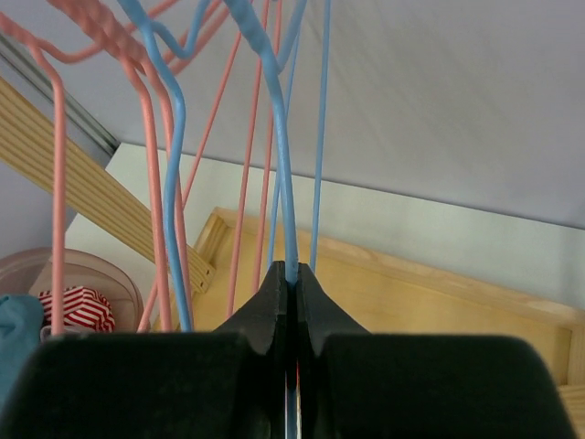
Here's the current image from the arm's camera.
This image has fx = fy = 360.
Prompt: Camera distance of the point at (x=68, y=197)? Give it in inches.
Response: That's 12.8 in.

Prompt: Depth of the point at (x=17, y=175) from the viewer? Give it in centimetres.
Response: 65.1 cm.

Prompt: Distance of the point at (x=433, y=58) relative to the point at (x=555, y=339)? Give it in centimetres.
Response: Roughly 40.0 cm.

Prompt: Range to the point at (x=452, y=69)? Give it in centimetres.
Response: 36.6 cm from the camera.

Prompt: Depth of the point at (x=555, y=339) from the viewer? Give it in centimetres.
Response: The point at (x=555, y=339) sits about 47.3 cm away.

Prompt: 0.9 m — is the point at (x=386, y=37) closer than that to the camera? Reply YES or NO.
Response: YES

